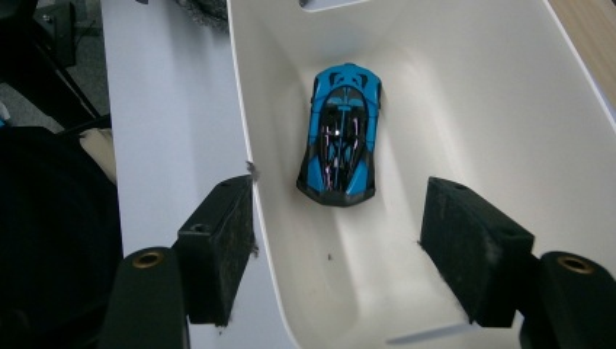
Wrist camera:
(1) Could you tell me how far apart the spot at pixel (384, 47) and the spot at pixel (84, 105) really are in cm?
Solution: 56.7
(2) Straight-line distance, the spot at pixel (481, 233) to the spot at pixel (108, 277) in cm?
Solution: 41.1
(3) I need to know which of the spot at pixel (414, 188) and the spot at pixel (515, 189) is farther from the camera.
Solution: spot at pixel (414, 188)
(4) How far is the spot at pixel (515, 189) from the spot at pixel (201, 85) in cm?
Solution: 32.3
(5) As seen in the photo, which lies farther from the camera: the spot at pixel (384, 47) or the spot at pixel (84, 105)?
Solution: spot at pixel (84, 105)
